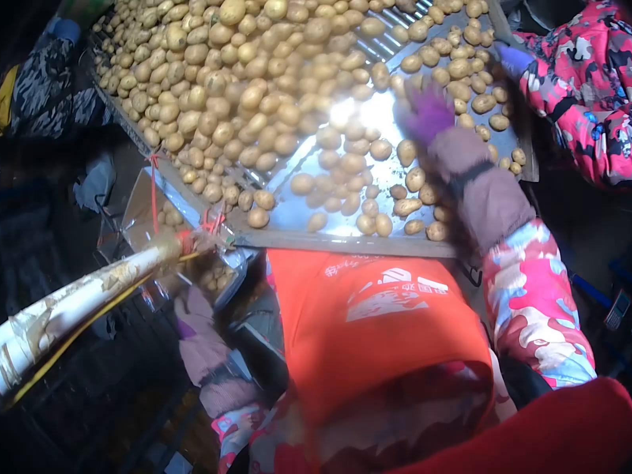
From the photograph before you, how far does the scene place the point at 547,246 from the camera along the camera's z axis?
208mm

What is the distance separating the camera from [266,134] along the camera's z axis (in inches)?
18.37

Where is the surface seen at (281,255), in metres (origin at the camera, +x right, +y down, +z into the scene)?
(-0.080, 0.042, 0.565)

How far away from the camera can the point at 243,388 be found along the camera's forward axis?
14.98 inches

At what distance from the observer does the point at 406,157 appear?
0.48 meters

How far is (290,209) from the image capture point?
541 mm

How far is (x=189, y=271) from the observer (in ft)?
2.23

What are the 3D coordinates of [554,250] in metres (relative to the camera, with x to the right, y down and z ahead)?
(0.309, 0.016, 0.200)

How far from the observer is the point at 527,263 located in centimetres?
21.5

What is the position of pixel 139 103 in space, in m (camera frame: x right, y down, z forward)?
(-0.434, -0.321, 0.405)

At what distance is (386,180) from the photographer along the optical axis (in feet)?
1.61

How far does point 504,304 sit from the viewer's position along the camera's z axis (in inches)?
8.35
